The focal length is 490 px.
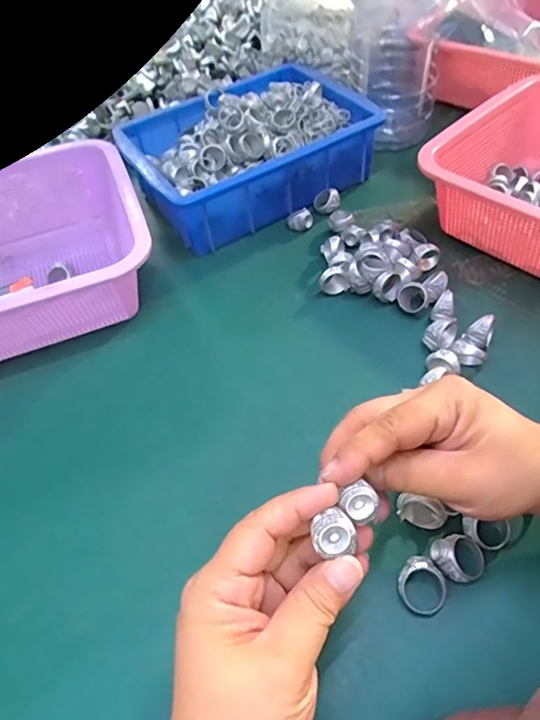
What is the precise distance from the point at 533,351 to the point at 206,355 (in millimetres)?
261

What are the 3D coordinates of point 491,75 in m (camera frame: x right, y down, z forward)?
(0.240, -0.309, 0.526)

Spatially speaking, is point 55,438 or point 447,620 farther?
point 55,438

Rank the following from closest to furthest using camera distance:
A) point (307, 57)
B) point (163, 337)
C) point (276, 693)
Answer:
point (276, 693), point (163, 337), point (307, 57)

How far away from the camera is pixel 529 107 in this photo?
48.0 centimetres

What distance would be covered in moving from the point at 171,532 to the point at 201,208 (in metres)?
0.284

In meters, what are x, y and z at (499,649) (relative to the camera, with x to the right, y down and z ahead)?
(0.124, 0.157, 0.263)

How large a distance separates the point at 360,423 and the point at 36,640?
23.7cm

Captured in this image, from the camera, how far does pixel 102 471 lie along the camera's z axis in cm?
35.4

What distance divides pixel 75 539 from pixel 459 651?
9.73 inches

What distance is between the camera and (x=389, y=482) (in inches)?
9.49

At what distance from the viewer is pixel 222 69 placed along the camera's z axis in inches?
24.58

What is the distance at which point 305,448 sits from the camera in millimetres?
351

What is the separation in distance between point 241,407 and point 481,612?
0.204 meters

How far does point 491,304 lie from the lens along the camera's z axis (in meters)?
0.413

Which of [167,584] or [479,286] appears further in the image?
[479,286]

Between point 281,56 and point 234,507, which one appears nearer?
point 234,507

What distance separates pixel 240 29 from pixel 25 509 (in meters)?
0.650

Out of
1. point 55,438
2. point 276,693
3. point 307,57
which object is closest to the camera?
point 276,693

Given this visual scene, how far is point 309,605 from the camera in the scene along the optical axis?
20.3 centimetres

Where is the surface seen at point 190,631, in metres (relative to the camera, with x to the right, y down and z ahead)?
(-0.032, 0.111, 0.197)

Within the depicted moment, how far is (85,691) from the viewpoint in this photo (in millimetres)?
274

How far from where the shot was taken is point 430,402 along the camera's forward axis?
23.1 cm
